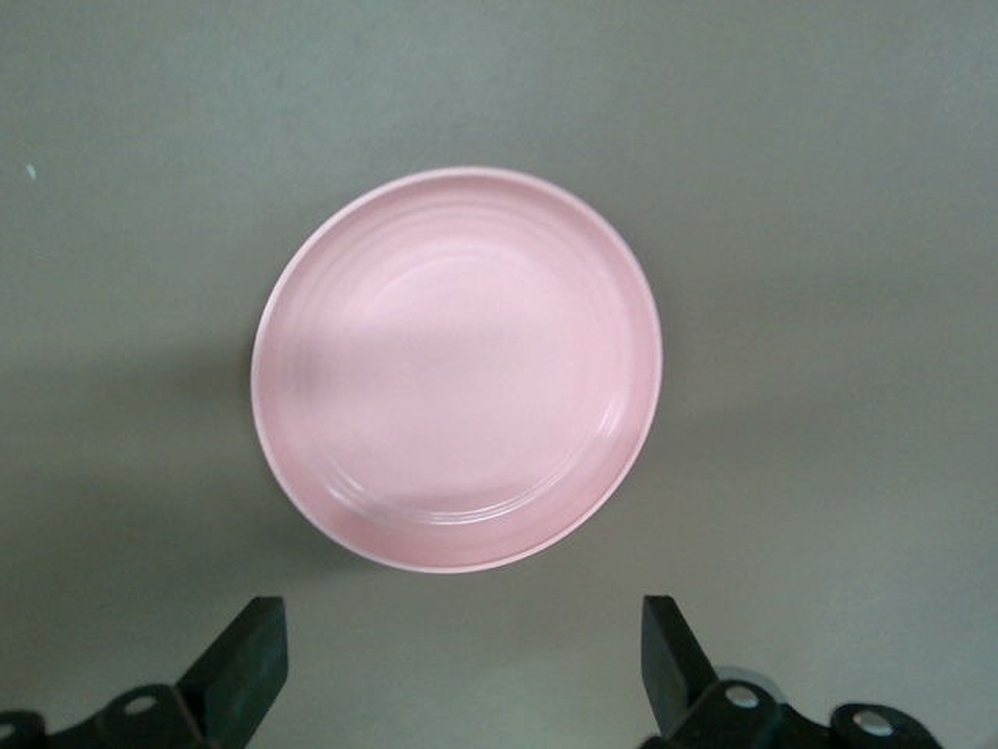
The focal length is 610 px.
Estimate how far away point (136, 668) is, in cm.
29.6
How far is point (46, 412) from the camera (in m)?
0.257
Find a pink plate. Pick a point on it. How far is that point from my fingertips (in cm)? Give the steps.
Where the fingertips would meet: at (465, 609), depth ≈ 16.4 cm
Pink plate: at (459, 350), depth ≈ 30.3 cm
Ahead = object depth - fingertip depth = 30.3 - 16.4 = 13.9 cm
Right of the fingertips ≈ -1.2 cm
Down from the fingertips ≈ -7.8 cm
Straight-line distance = sqrt(ahead^2 + right^2 + down^2) = sqrt(13.9^2 + (-1.2)^2 + (-7.8)^2) = 16.0 cm
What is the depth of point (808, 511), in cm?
40.1
